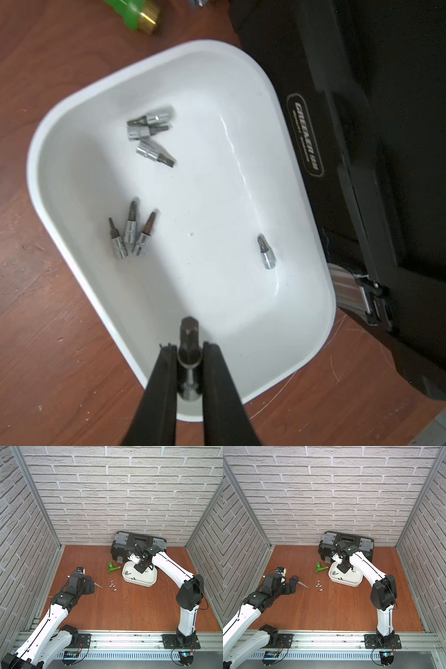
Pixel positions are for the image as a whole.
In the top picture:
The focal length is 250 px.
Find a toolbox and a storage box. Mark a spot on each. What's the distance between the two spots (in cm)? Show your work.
Toolbox: pixel (444, 155), depth ≈ 11.0 cm
Storage box: pixel (37, 173), depth ≈ 14.4 cm
Gap in the image plane ≈ 20.0 cm
Depth gap = 14.4 − 11.0 = 3.4 cm
Distance = √(gap in the image plane² + depth gap²) = √(20.0² + 3.4²) = 20.3 cm
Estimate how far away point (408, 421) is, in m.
0.370
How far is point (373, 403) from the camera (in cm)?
34.7
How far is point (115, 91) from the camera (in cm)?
16.1
